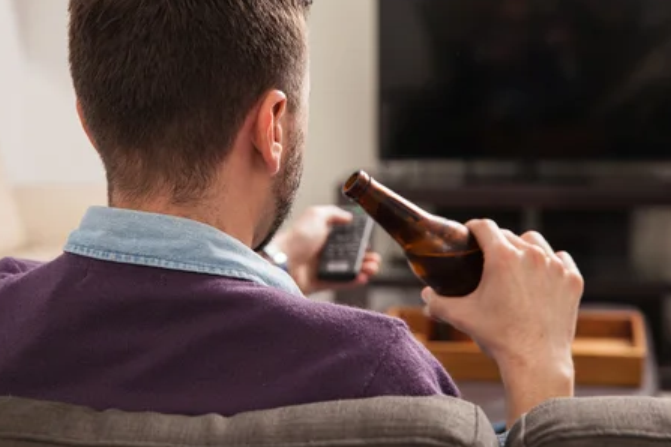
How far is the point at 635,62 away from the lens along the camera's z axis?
3591 mm

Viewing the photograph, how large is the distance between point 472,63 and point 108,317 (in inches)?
117

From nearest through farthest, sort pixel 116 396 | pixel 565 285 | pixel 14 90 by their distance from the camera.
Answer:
pixel 116 396 < pixel 565 285 < pixel 14 90

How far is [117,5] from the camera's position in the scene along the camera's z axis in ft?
3.19

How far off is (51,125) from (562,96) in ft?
6.55

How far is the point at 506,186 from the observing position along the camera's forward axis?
3.57 meters

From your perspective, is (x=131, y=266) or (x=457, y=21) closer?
(x=131, y=266)

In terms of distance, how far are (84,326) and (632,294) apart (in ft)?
9.52

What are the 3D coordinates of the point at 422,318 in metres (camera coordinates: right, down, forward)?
(0.20, 0.21, 2.47)

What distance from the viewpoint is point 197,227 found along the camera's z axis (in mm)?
927

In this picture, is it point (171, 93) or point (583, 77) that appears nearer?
point (171, 93)

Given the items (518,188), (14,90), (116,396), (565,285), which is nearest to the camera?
(116,396)

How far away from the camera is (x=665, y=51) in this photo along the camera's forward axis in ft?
11.7

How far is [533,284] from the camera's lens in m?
1.09

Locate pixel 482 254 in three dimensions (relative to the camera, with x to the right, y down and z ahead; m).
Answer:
(0.16, 0.03, 1.20)

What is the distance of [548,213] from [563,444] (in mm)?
3113

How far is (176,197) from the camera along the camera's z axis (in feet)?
3.22

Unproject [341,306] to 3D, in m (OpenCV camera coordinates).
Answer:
(0.00, 0.07, 0.88)

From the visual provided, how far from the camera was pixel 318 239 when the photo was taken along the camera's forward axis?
1709mm

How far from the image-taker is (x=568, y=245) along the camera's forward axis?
12.3 feet

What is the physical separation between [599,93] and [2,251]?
1961 millimetres

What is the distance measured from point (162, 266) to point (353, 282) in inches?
28.6
